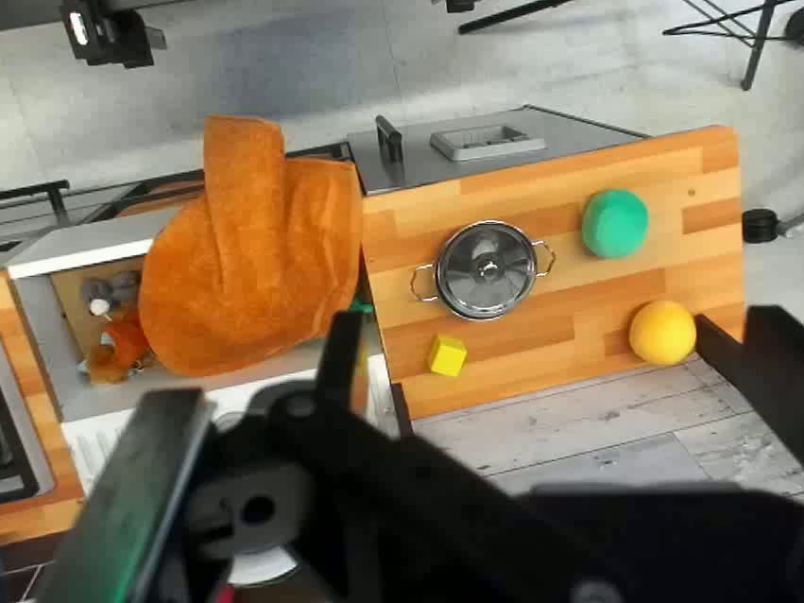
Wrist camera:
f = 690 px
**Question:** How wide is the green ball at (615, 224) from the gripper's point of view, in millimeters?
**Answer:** 66 millimeters

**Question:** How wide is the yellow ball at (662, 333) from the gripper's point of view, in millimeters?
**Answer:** 69 millimeters

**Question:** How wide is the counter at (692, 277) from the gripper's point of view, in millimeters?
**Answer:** 245 millimeters

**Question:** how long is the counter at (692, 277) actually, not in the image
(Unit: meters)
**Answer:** 0.390 meters

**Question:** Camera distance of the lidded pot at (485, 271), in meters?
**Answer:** 0.681 meters

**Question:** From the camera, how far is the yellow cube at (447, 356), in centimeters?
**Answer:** 70.4 centimeters

